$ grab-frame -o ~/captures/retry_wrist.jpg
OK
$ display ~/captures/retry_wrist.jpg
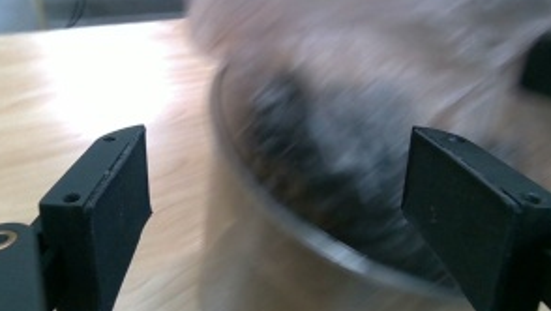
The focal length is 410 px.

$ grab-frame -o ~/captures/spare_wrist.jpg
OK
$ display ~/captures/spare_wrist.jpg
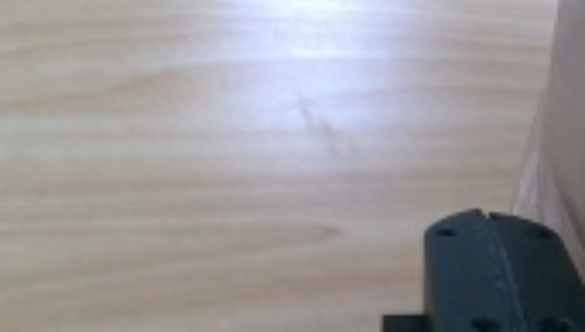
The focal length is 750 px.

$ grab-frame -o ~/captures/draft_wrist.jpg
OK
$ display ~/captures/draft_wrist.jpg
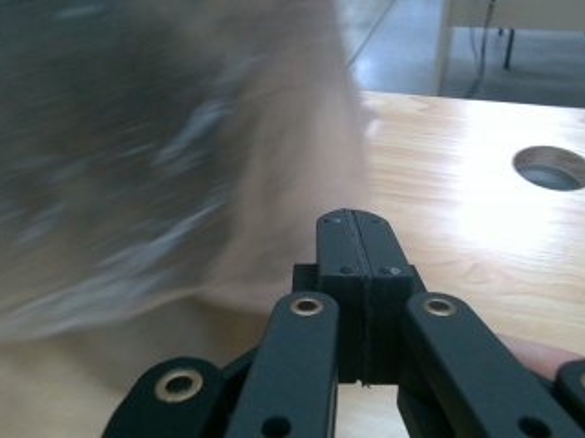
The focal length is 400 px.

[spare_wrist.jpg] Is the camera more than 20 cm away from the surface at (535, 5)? Yes.
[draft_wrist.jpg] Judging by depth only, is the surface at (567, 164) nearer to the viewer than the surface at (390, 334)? No.
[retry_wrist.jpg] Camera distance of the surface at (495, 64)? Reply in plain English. Around 14.6 cm.
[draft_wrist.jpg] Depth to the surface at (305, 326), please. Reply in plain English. It's roughly 6.5 cm from the lens.
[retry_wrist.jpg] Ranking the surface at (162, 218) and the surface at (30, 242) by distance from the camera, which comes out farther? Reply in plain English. Looks like the surface at (162, 218).
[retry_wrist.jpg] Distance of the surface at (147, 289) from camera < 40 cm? Yes.
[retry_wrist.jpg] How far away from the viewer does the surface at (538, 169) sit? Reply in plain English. Maybe 15.9 cm.
